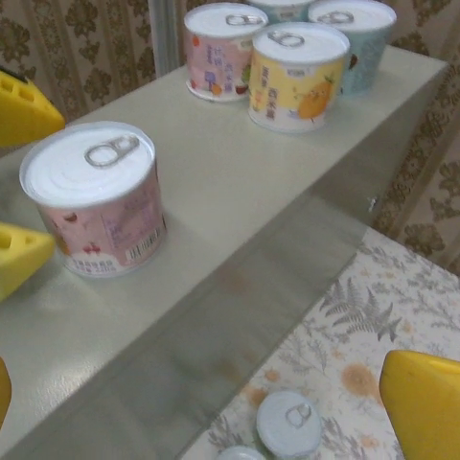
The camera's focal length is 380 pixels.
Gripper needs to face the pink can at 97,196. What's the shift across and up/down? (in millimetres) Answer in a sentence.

In the wrist camera view, aligning the jaws with the pink can at 97,196 takes a move of 48mm left and 7mm up.

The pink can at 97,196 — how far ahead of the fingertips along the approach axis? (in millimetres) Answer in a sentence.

The approach-axis offset between the TCP and the pink can at 97,196 is 110mm.

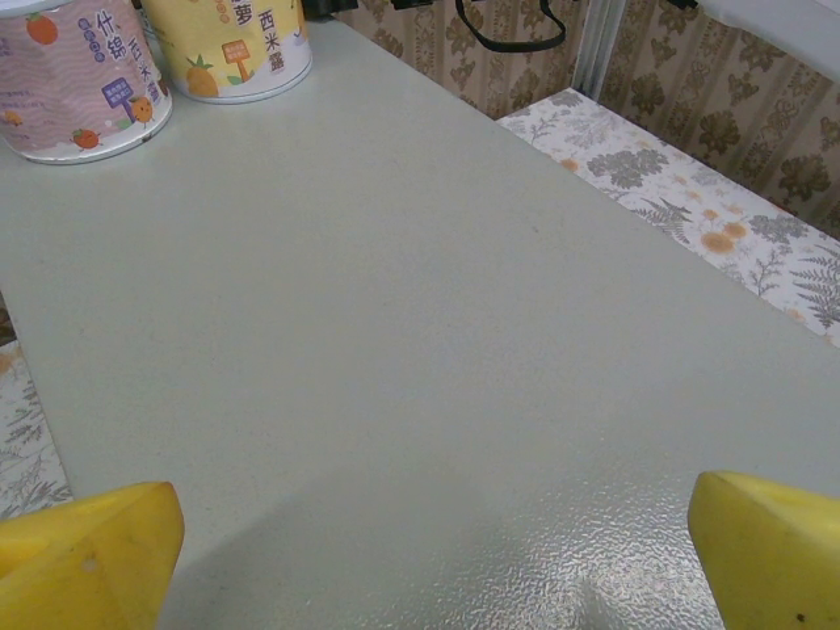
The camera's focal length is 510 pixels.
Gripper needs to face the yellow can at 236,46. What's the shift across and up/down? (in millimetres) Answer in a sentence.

In the wrist camera view, aligning the jaws with the yellow can at 236,46 takes a move of 89mm left and 82mm up.

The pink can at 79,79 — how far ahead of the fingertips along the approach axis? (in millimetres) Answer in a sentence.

The approach-axis offset between the TCP and the pink can at 79,79 is 153mm.

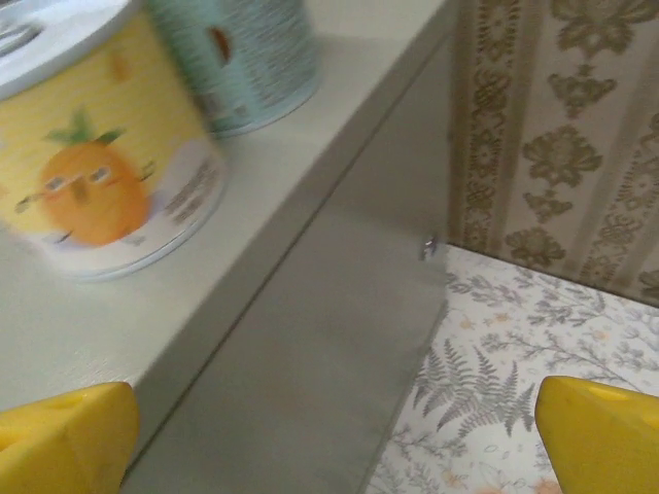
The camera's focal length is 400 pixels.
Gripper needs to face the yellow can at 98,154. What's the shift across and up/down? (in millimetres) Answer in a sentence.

In the wrist camera view, aligning the jaws with the yellow can at 98,154 takes a move of 63mm left and 49mm up.

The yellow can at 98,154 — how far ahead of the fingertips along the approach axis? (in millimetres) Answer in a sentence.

The approach-axis offset between the TCP and the yellow can at 98,154 is 37mm.

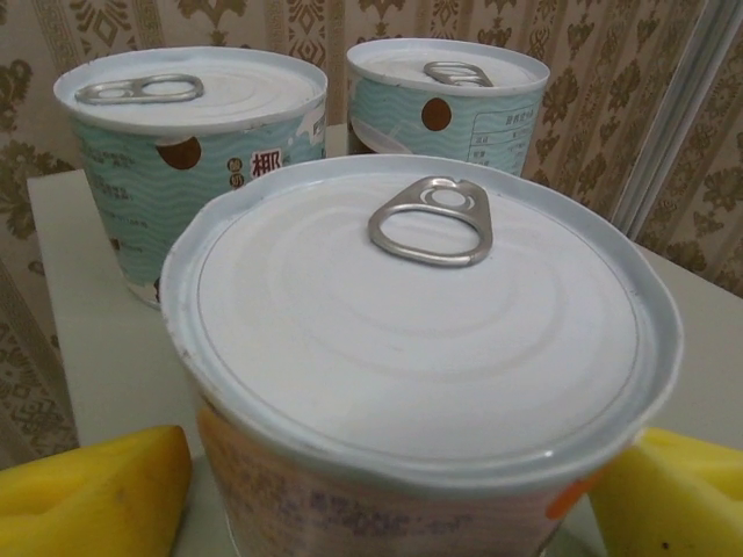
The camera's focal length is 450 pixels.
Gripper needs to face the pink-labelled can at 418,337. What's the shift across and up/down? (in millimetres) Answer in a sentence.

In the wrist camera view, aligning the jaws with the pink-labelled can at 418,337 takes a move of 4mm right and 37mm up.

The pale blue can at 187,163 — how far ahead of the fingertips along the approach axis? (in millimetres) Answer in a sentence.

The approach-axis offset between the TCP and the pale blue can at 187,163 is 43mm.

